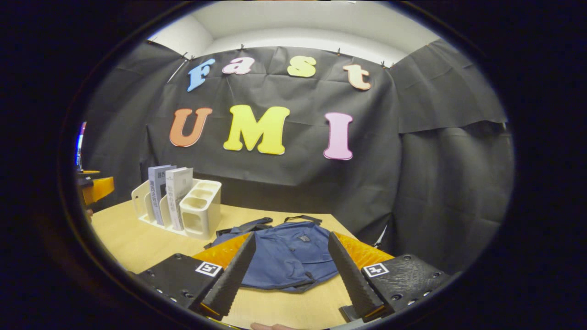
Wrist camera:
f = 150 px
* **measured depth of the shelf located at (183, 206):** 14.8 inches.
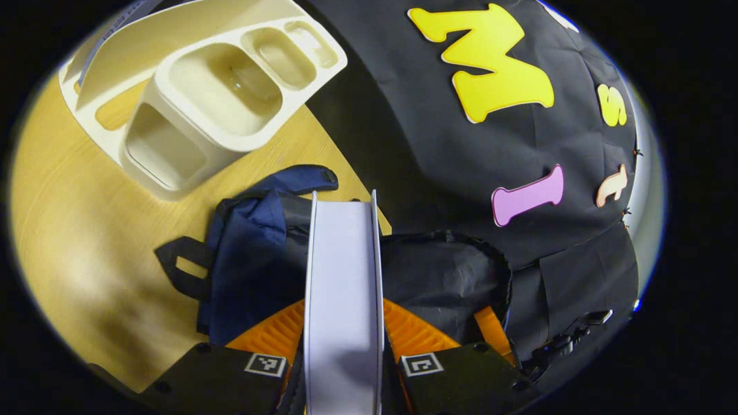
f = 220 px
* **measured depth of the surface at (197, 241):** 6.3 inches.
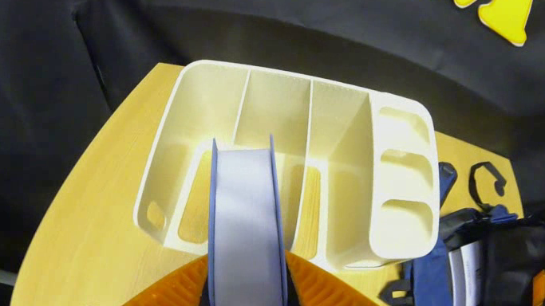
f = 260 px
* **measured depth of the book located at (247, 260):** 4.6 inches.
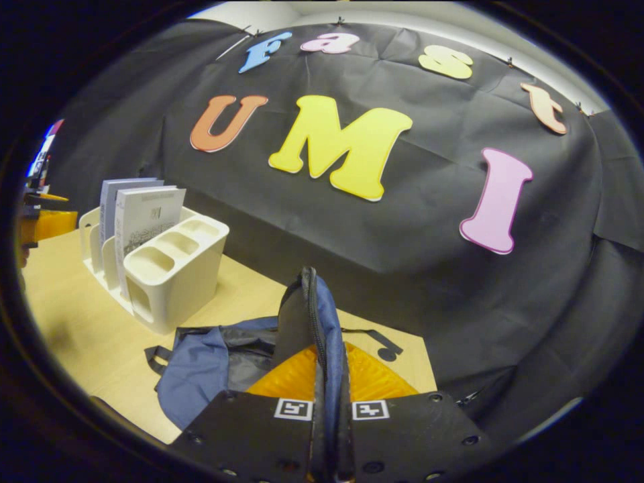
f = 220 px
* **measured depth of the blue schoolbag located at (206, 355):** 10.9 inches.
